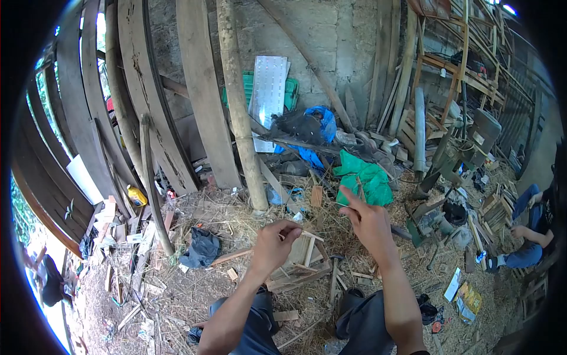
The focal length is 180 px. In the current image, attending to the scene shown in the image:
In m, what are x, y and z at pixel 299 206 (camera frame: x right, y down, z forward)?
(0.046, 0.127, 0.964)

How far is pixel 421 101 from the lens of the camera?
3.438 feet

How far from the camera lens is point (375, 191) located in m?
0.895

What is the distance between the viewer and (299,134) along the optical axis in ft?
3.342

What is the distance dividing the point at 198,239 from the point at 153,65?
0.972 m

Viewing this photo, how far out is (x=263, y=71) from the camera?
41.34 inches

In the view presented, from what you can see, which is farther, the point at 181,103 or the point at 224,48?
the point at 181,103

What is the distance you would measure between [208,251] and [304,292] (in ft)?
1.668

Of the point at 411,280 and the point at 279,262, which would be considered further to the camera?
the point at 411,280

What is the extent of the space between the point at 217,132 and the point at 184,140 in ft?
1.412

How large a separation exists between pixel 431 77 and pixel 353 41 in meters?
1.108

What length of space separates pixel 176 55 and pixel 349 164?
4.434 ft

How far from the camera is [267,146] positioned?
1181mm

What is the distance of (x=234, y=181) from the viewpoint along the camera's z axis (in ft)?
3.719

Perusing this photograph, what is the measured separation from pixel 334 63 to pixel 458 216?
4.593 feet

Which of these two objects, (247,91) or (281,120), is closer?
(281,120)

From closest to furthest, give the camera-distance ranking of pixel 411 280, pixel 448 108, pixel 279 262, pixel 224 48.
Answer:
1. pixel 279 262
2. pixel 224 48
3. pixel 411 280
4. pixel 448 108

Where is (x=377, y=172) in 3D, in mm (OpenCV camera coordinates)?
(484, -54, 929)

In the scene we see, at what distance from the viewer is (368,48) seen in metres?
1.035

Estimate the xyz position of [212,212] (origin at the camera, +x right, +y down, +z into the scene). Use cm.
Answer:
(-47.3, 18.2, 101.9)

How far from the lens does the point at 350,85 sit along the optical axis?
1.209 m

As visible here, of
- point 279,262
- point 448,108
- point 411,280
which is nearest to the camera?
point 279,262

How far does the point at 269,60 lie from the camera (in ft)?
3.353
